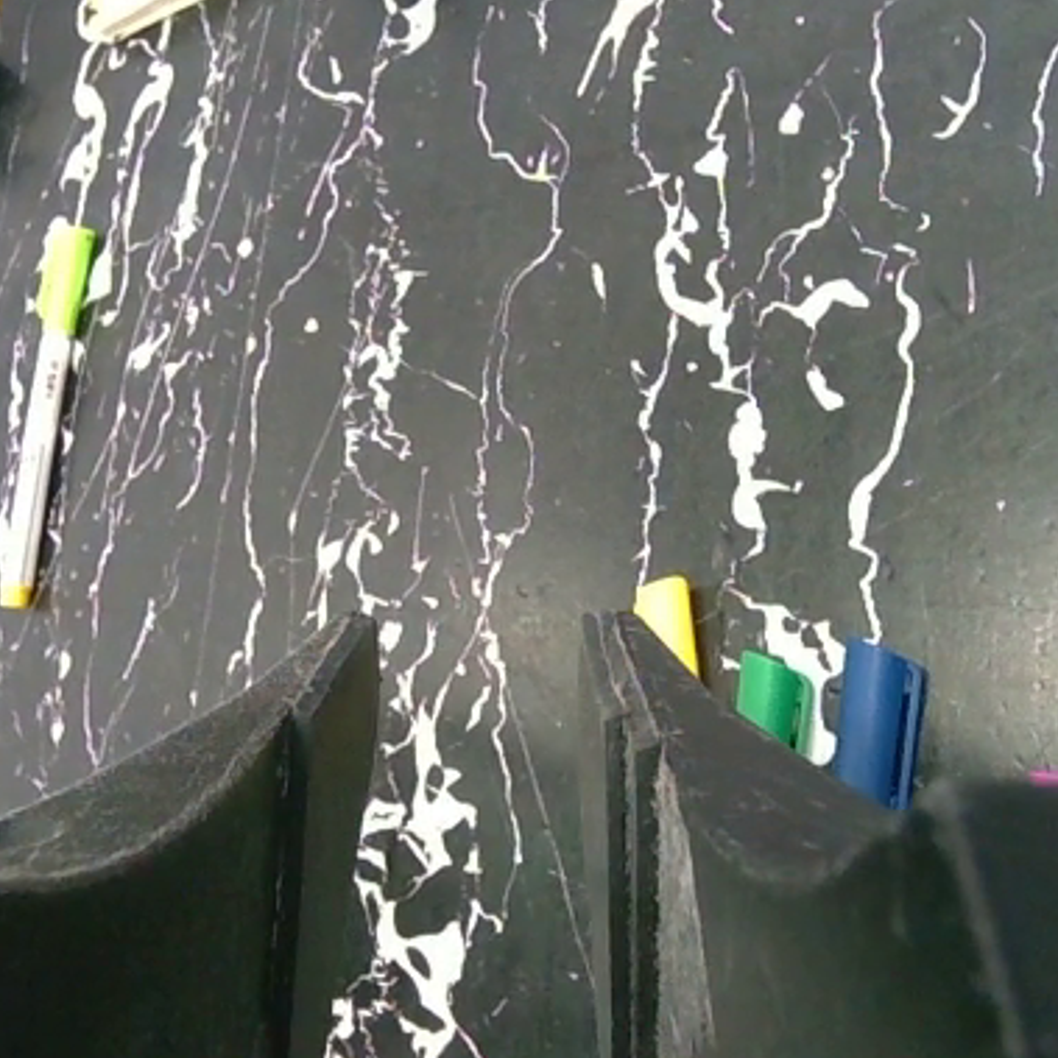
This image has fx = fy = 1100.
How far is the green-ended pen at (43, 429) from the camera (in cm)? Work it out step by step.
Physical span ≈ 14.2 cm
Edges: (18, 606), (72, 227)
Apparent span = sqrt((72 - 18)^2 + (606 - 227)^2) = 383 px
Distance = focal length * physical span / apparent span = 1100 * 14.2 / 383 = 40.8 cm
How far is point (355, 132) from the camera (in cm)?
34.3
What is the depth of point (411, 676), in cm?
28.6
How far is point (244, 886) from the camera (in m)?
0.077
